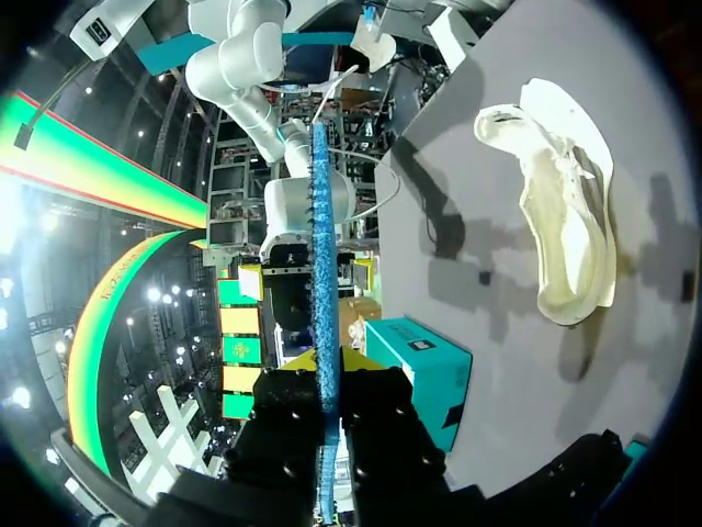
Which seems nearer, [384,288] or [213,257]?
[384,288]

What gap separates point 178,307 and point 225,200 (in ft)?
15.340

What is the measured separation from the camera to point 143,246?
365.0 centimetres

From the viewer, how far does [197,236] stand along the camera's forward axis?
501.4 centimetres

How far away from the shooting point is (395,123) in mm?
2280

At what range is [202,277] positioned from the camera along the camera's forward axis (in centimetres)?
618.4

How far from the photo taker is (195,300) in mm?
5833

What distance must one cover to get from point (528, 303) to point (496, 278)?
0.276 ft

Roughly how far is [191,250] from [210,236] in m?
4.645

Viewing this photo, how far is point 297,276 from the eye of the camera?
0.269 metres

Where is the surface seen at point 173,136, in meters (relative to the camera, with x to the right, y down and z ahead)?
(-4.275, -3.182, 4.048)

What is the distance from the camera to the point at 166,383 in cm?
395.7

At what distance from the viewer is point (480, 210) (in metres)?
0.372

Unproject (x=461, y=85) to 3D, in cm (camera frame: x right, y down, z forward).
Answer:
(24.9, -37.4, 33.4)

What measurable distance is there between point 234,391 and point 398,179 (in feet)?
24.919

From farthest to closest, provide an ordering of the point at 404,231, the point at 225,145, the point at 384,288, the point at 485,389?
the point at 225,145 → the point at 384,288 → the point at 404,231 → the point at 485,389

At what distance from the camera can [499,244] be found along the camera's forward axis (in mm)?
331

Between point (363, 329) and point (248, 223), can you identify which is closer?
point (248, 223)

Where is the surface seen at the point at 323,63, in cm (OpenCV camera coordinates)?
(-38.3, -382.0, 321.5)

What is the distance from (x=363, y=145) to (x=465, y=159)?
2.392 metres

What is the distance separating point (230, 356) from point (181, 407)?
8.441 feet

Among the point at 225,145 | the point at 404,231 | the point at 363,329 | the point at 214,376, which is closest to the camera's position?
the point at 404,231
